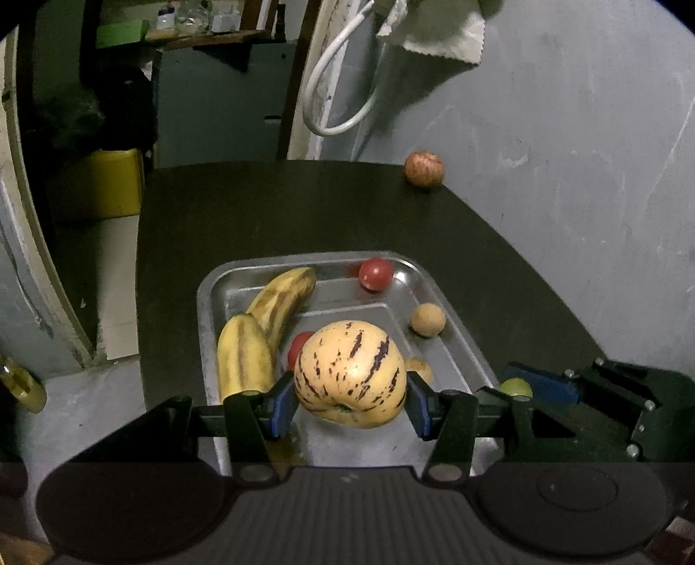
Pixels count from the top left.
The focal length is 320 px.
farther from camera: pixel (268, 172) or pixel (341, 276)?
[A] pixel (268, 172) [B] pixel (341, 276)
A
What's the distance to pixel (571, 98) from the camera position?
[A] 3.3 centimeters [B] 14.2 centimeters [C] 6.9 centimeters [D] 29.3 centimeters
D
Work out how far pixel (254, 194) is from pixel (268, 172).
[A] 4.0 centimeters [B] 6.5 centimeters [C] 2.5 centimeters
B
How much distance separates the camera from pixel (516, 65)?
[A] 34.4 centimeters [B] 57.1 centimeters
A
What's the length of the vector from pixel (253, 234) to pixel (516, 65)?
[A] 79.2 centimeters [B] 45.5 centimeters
B
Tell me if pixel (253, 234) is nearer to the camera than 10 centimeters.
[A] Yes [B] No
B
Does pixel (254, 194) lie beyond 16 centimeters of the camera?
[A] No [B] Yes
B
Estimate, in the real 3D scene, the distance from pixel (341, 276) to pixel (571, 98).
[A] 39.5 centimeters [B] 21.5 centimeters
A
